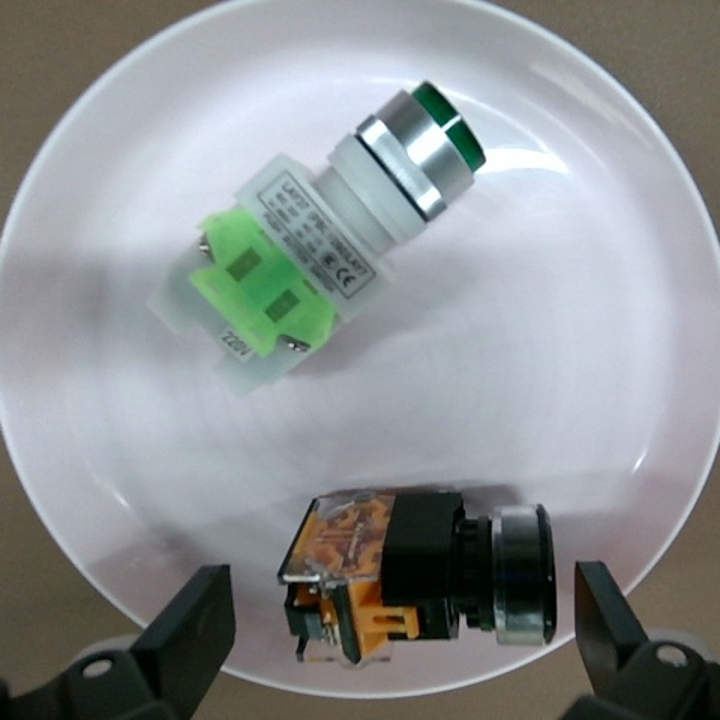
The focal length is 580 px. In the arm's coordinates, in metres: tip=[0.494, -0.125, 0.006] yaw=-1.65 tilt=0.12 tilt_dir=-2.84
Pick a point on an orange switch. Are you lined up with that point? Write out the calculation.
Orange switch: at (416, 576)
Going straight down, the gripper lands at: (403, 573)
Gap right in the image ≈ 0.004 m
Gap up in the image ≈ 0.012 m
Image right, in the arm's axes = (cos(yaw), sin(yaw)) = (cos(-1.65), sin(-1.65)) = (-0.079, -0.997)
Image up, in the arm's axes = (-sin(yaw), cos(yaw)) = (0.997, -0.079)
Move = gap right × image right + gap up × image up = 0.004 × (-0.079, -0.997) + 0.012 × (0.997, -0.079) = (0.012, -0.005) m
New position = tip + move = (0.494, -0.125) + (0.012, -0.005) = (0.506, -0.130) m
Distance to move = √(0.012² + (-0.005)²) = 0.013 m
Lined up (within 0.02 m)? 0.013 < 0.02, so yes
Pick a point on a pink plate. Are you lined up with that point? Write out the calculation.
Pink plate: at (633, 300)
Going straight down, the gripper lands at: (403, 573)
Gap right in the image ≈ 0.064 m
Gap up in the image ≈ 0.075 m
Image right, in the arm's axes = (cos(yaw), sin(yaw)) = (cos(-1.65), sin(-1.65)) = (-0.079, -0.997)
Image up, in the arm's axes = (-sin(yaw), cos(yaw)) = (0.997, -0.079)
Move = gap right × image right + gap up × image up = 0.064 × (-0.079, -0.997) + 0.075 × (0.997, -0.079) = (0.070, -0.070) m
New position = tip + move = (0.494, -0.125) + (0.070, -0.070) = (0.564, -0.195) m
Distance to move = √(0.070² + (-0.070)²) = 0.099 m
Lined up (within 0.02 m)? 0.099 ≥ 0.02, so no
